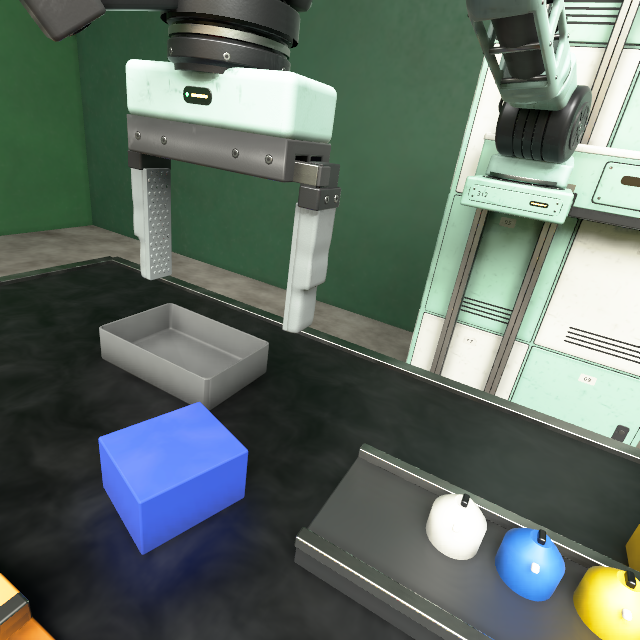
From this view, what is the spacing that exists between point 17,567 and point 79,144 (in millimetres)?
4547

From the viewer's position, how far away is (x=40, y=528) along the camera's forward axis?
34.7 centimetres

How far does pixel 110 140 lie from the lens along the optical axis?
380.3cm

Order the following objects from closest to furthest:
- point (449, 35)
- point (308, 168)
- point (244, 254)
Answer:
point (308, 168), point (449, 35), point (244, 254)

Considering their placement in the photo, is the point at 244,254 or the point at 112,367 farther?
the point at 244,254

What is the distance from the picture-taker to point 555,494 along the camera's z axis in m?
0.467

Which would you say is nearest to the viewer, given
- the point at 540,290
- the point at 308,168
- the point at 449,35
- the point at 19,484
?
the point at 308,168

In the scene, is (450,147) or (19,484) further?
(450,147)

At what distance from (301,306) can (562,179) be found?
0.679 metres

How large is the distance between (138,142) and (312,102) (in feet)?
0.355

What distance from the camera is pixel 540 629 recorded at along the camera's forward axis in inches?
11.94

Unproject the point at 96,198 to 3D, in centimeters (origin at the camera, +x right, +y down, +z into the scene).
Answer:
(-223.5, -121.5, 414.1)

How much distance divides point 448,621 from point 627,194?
2.628 feet

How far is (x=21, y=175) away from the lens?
3.585 meters

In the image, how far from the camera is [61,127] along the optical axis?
3744mm

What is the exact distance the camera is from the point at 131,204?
12.870 feet

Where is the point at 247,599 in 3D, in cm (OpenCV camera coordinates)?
(-5.6, 21.5, 31.8)

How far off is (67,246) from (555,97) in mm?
3915

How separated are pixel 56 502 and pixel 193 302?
1.569 ft

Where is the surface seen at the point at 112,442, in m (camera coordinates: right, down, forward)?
(-0.183, 0.108, 0.365)

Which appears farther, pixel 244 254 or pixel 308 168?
pixel 244 254

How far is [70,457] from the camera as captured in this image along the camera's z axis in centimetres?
41.9

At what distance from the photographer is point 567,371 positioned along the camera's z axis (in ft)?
3.146
